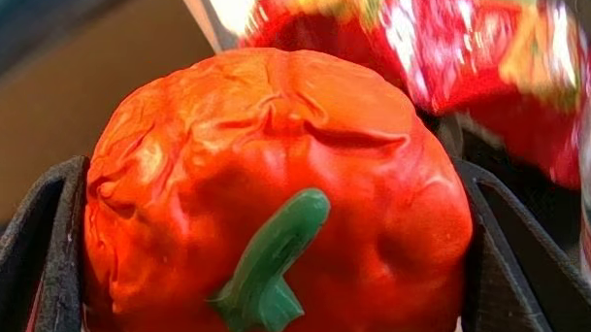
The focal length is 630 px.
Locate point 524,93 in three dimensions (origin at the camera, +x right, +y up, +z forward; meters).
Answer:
(0.109, 0.035, 0.322)

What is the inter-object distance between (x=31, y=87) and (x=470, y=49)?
0.278 m

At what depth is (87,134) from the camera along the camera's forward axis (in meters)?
0.465

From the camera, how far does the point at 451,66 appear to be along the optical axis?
1.083 ft

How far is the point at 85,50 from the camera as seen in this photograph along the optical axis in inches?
16.48

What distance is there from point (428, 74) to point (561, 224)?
0.121m

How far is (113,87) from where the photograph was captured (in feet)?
1.476

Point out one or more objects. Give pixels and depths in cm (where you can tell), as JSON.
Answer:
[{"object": "red snack packet", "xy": [426, 20], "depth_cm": 33.9}, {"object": "tomato", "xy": [262, 243]}]

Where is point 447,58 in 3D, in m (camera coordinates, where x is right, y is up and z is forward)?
(0.075, 0.054, 0.332)

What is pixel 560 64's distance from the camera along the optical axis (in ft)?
1.083

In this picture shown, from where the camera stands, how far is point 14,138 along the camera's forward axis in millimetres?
432

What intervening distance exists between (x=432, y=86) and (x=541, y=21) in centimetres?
6.7

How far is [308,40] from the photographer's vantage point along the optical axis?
342 millimetres

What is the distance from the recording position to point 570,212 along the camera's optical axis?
373 mm

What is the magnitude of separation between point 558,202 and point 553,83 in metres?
0.084
